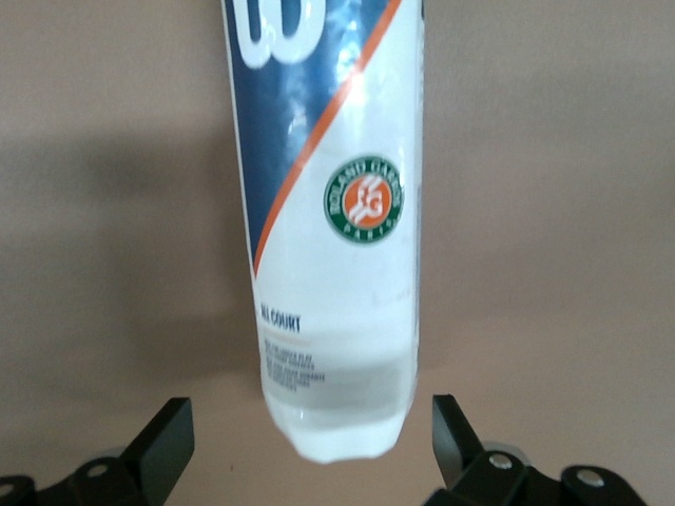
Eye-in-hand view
* **dist the can at column 332, row 211 to the point at column 196, row 325 (cm):** 12.0
* **distance from camera to the point at column 479, row 460 (cm):** 10.7
* **camera depth of the can at column 332, row 211 (cm):** 13.6
* **true distance the point at column 630, row 137 to the point at column 532, row 81 (cm):** 6.8
* **the point at column 630, row 137 observed depth (cm):** 22.2
* **Euclidean distance the point at column 479, row 460 to the point at column 192, row 329 (cm):** 16.0
